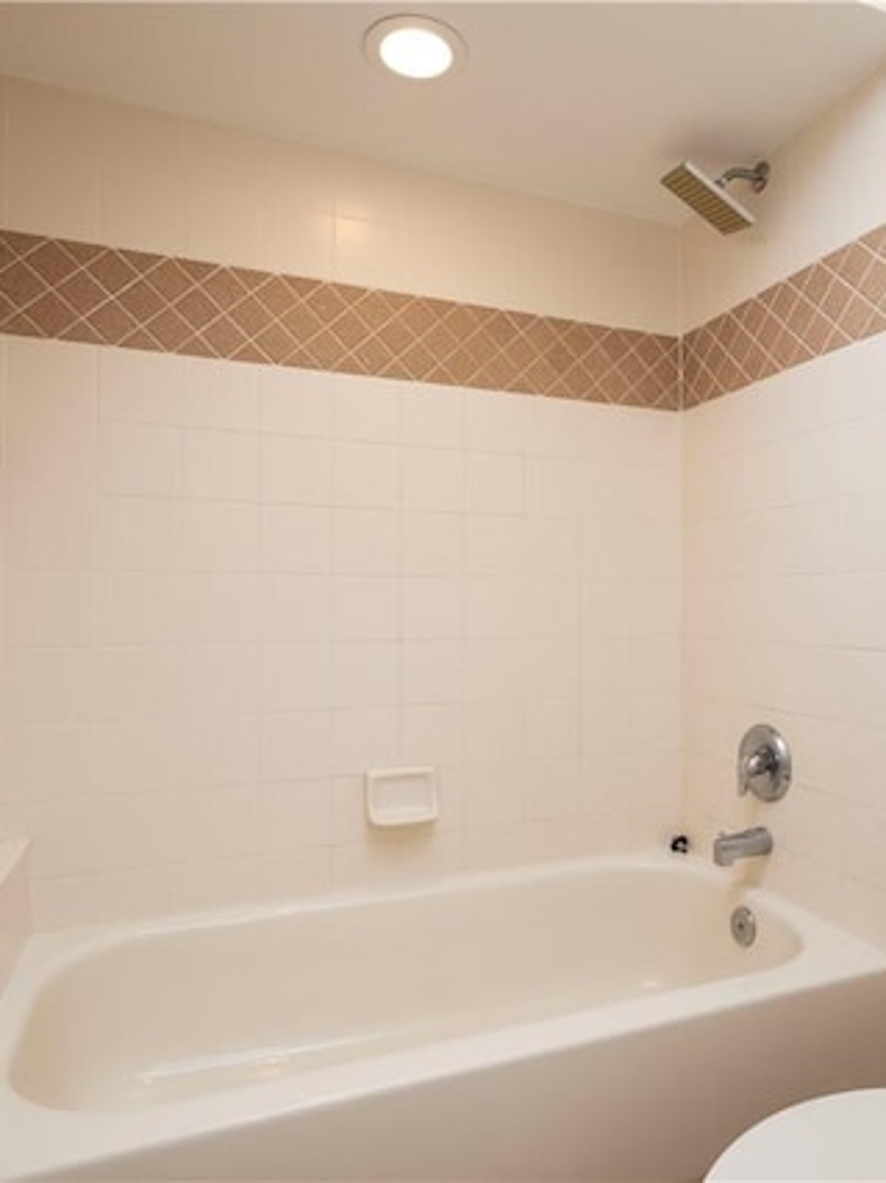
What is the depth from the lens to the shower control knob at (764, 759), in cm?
170.0
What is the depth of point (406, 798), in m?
1.75
